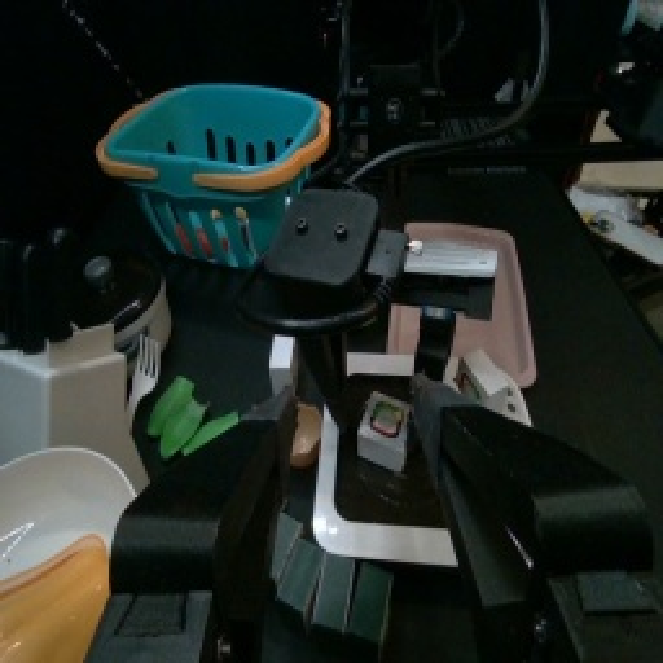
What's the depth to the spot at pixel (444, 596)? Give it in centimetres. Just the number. 29.7
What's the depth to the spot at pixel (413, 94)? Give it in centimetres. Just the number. 23.8
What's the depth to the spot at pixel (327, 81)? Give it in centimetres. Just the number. 73.3
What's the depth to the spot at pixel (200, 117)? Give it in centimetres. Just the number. 62.2
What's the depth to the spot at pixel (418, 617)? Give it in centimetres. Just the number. 29.0
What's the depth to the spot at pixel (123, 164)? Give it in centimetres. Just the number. 47.8
